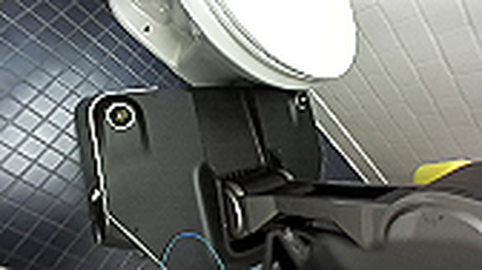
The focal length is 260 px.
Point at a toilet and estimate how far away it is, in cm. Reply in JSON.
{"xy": [271, 41], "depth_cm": 52.7}
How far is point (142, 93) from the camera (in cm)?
56.3
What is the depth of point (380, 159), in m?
1.297
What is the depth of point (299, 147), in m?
0.795
